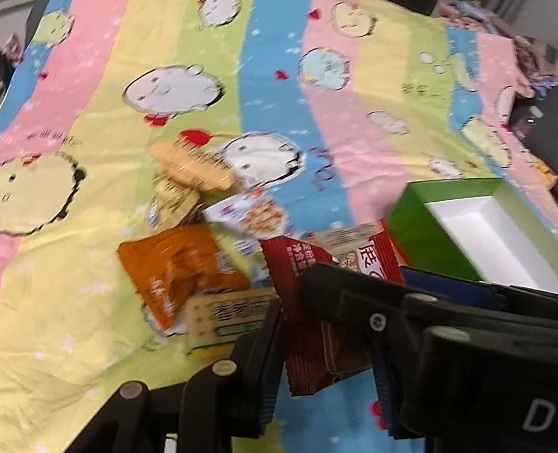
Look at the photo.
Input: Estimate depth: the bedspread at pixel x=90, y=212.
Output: About 0.272 meters
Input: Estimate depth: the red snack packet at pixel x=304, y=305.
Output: About 0.106 meters
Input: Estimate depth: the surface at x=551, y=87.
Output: About 0.607 meters
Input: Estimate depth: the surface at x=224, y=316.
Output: About 0.221 meters
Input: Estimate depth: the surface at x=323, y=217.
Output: About 0.329 meters
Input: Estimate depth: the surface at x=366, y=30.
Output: About 0.556 meters
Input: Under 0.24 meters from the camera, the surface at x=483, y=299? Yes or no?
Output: Yes
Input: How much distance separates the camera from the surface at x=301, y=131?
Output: About 0.434 meters
